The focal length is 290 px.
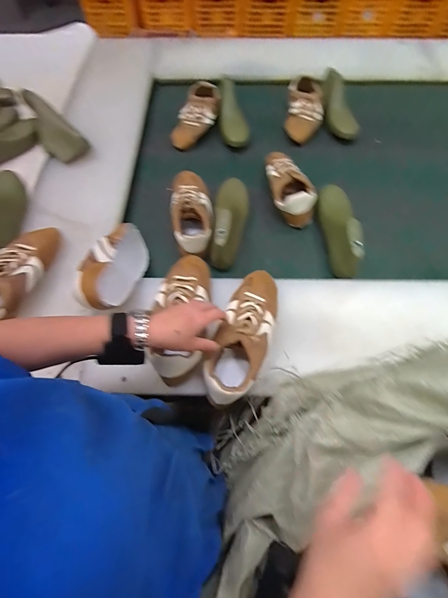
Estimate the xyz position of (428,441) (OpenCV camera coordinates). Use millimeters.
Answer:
(236, 164, 339)

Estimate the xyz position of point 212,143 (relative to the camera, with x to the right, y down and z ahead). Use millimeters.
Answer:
(-34, -473, 891)

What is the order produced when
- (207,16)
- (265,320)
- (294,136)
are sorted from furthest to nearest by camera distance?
1. (207,16)
2. (294,136)
3. (265,320)

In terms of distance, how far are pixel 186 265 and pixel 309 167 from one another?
58.5 centimetres

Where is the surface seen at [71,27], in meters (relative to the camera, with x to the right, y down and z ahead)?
(-0.535, -0.954, 1.031)

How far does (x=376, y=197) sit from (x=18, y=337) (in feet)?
2.638

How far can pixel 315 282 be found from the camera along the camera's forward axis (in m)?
0.641

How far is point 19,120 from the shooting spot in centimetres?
82.3

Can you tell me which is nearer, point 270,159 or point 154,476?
point 154,476

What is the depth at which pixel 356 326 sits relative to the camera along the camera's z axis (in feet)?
1.929

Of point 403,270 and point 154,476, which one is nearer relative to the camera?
point 154,476

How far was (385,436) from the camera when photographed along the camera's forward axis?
1.098 feet

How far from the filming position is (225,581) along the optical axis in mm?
403

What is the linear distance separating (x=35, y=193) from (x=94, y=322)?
0.586m

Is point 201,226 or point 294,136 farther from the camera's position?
point 294,136

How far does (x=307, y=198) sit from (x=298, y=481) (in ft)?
1.961

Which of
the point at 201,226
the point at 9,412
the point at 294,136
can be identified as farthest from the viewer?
the point at 294,136

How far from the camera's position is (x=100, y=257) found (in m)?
0.566

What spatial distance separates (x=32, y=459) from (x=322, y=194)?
75.7 centimetres

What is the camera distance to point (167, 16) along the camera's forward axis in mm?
2090

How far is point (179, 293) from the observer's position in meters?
0.559

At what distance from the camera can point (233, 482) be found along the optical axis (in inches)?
19.48

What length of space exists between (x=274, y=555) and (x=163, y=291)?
0.422 m
